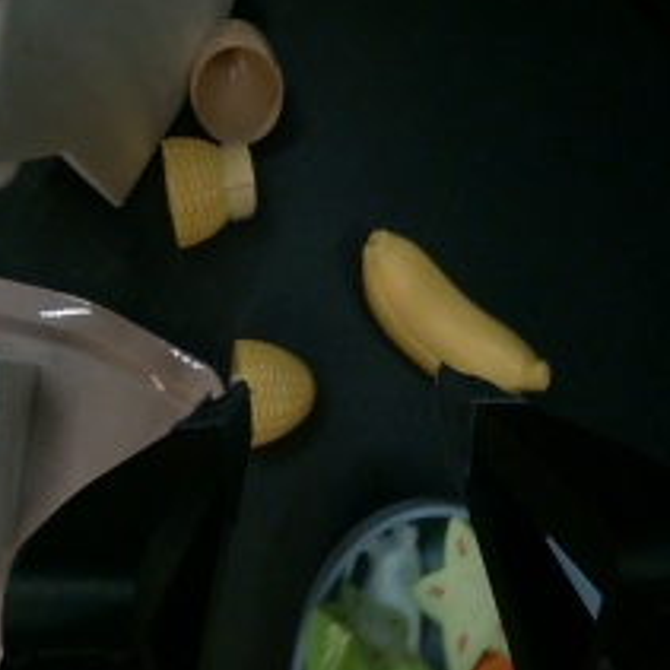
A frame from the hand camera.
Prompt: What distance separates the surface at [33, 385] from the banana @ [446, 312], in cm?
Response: 20.6 centimetres.

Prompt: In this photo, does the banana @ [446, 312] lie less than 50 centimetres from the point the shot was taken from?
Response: Yep.

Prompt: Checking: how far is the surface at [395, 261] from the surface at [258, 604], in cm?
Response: 14.6 centimetres.

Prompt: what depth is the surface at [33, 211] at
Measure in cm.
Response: 25.6 centimetres.

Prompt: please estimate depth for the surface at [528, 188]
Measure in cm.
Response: 27.9 centimetres.

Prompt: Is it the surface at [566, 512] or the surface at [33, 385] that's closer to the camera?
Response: The surface at [566, 512].

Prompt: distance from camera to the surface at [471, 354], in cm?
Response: 24.1 centimetres.

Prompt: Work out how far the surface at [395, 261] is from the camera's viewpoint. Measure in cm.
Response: 24.2 centimetres.

